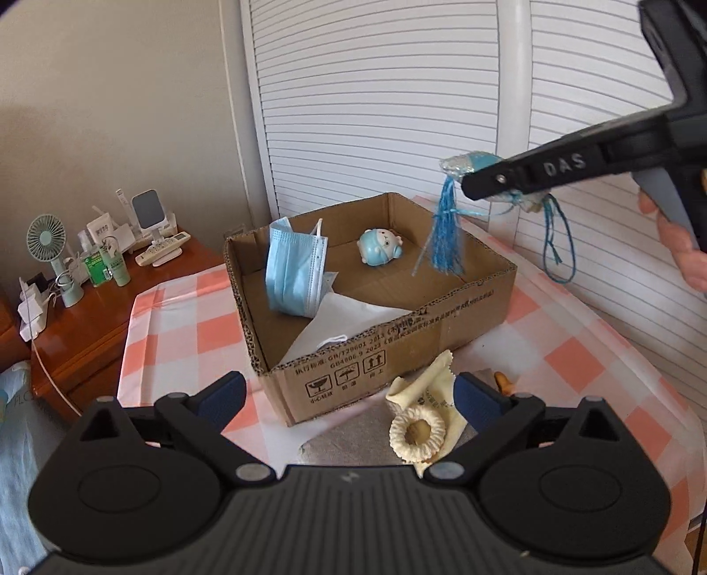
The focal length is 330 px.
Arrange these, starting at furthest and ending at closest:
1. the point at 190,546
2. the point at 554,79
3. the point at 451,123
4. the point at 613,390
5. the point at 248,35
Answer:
1. the point at 248,35
2. the point at 451,123
3. the point at 554,79
4. the point at 613,390
5. the point at 190,546

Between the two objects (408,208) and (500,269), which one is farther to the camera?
(408,208)

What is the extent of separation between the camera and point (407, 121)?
0.558 m

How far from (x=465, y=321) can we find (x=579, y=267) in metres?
0.296

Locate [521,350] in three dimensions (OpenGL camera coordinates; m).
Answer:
(0.180, -0.054, -0.307)

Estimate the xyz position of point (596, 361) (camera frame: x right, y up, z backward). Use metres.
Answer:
(0.264, -0.068, -0.273)

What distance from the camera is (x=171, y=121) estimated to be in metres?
0.729

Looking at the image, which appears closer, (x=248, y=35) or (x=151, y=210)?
(x=151, y=210)

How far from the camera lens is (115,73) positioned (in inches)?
21.22

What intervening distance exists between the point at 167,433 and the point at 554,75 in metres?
0.523

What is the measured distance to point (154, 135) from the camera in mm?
715

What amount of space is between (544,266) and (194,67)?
994 mm

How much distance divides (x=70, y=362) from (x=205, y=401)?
0.540 meters

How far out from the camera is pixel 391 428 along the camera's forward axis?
230 mm

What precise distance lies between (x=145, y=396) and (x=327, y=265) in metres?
0.281

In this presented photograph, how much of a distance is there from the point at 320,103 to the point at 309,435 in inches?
28.02

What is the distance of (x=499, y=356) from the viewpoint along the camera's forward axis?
30.6 cm

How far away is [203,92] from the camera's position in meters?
0.752

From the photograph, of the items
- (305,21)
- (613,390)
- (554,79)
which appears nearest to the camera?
(613,390)

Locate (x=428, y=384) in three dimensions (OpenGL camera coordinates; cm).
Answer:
(6.7, -7.3, -26.4)

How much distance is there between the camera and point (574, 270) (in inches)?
16.36

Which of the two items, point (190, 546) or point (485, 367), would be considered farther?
point (485, 367)

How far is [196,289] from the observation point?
43.8cm
